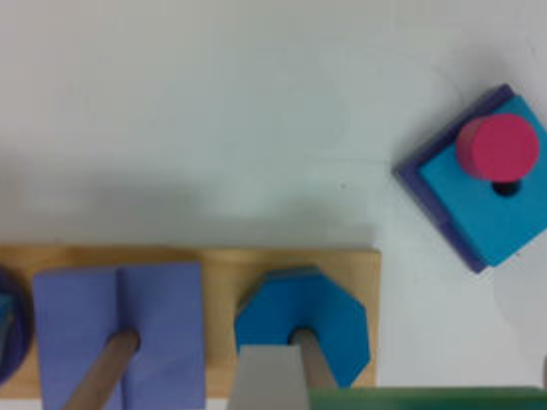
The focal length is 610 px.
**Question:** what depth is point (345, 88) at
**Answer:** 35.9 cm

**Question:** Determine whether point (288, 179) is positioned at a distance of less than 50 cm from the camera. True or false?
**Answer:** True

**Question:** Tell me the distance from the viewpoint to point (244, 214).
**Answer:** 36.3 cm

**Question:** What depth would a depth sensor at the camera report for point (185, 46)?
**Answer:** 35.4 cm

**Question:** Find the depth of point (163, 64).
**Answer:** 35.4 cm

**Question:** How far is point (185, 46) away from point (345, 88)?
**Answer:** 9.6 cm

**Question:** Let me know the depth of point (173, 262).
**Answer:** 32.5 cm

